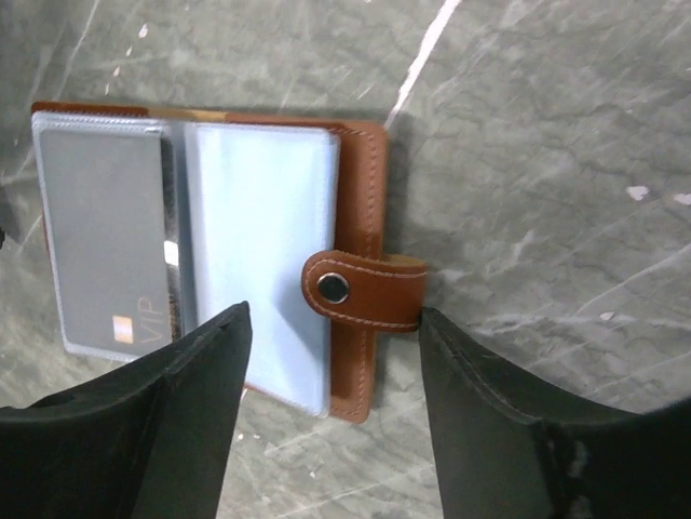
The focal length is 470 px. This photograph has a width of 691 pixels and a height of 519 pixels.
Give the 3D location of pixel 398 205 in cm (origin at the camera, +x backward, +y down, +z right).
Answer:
(-14.9, -1.7, 1.7)

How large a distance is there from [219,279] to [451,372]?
101 mm

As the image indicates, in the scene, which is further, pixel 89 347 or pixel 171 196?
pixel 89 347

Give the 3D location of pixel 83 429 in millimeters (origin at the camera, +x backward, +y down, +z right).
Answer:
(-58, 21, -32)

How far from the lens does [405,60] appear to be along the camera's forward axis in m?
0.137

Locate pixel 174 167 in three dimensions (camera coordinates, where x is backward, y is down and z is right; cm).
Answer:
(-16.1, -3.2, -5.9)

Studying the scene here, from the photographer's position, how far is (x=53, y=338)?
246 millimetres

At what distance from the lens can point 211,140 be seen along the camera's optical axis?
0.155 m

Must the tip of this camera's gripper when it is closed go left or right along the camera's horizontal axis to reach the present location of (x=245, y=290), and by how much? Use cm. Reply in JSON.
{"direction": "left", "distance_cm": 3.1}

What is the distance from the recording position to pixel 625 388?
5.30 inches

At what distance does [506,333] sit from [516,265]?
0.87 inches

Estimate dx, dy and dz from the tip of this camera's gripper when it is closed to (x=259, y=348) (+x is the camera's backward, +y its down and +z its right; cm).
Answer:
(-2.0, 1.4, -2.7)

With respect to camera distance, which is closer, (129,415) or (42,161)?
(129,415)

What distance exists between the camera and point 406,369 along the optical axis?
0.535ft

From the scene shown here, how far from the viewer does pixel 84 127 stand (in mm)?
164

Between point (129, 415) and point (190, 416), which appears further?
point (190, 416)

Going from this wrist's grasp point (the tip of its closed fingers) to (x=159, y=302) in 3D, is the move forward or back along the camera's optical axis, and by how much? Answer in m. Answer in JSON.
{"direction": "forward", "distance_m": 0.029}

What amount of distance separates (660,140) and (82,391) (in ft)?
0.460

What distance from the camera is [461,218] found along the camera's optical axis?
14.2 cm

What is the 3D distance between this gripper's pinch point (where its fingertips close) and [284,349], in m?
0.026

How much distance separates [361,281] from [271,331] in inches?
1.74

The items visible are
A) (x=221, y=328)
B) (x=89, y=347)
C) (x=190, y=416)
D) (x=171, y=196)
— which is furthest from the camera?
(x=89, y=347)

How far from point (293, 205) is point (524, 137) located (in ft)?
0.232

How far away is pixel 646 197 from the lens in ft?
0.395

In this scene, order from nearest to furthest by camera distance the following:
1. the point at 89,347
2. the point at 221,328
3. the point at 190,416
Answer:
the point at 190,416, the point at 221,328, the point at 89,347

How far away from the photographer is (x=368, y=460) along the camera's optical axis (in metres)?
0.180

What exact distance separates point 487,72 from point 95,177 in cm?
13.7
